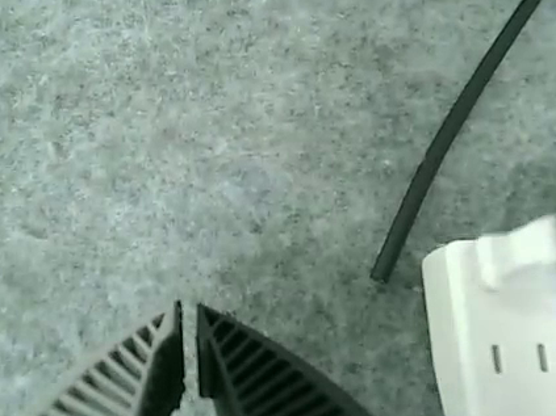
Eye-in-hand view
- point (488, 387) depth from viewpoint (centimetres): 15.1
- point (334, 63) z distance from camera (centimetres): 19.6
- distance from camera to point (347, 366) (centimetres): 17.1
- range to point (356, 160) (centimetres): 18.7
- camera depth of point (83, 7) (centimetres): 19.9
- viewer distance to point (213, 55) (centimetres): 19.6
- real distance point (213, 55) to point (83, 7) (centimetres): 4.8
